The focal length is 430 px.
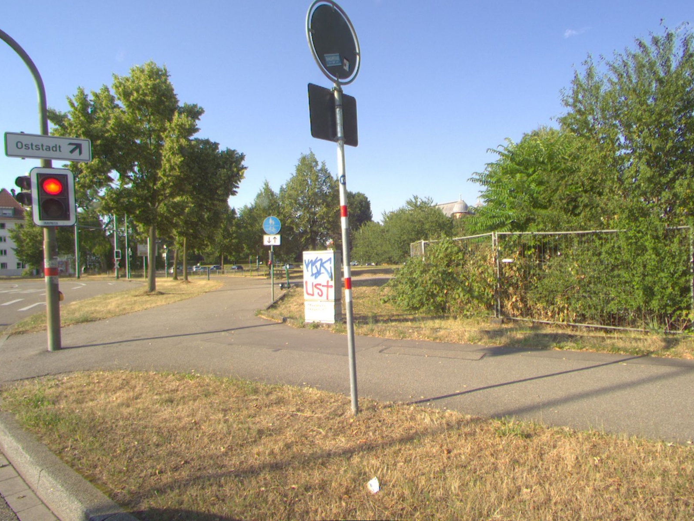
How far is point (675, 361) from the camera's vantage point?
533 centimetres

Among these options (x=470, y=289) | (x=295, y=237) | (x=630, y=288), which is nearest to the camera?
(x=630, y=288)

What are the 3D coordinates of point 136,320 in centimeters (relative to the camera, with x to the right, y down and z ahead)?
(-551, 151, 1129)

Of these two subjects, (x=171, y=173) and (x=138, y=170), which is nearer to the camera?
(x=171, y=173)

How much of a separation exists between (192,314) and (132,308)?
3038 millimetres

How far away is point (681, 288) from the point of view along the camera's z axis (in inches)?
283

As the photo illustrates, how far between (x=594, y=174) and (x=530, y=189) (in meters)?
1.54

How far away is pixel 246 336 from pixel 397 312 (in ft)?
15.8

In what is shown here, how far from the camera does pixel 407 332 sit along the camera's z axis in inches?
303

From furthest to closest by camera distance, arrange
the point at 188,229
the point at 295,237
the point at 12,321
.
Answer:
the point at 295,237 → the point at 188,229 → the point at 12,321

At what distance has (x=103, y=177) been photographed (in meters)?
16.4

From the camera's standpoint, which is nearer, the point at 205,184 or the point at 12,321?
the point at 12,321

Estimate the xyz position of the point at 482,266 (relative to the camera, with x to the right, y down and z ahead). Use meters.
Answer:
(2.96, 0.14, 9.26)

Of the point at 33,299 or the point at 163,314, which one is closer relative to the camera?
the point at 163,314

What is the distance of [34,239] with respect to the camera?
5403 cm

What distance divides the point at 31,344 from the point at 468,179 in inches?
433

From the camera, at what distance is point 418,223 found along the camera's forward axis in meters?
65.5

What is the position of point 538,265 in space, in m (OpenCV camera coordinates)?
(4.63, 0.12, 10.19)

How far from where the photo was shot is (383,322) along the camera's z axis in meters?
9.00

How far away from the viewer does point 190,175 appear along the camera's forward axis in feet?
57.9

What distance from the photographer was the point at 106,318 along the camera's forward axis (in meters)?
12.1

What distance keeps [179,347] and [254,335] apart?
1.40 m

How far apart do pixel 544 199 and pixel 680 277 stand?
12.1 feet
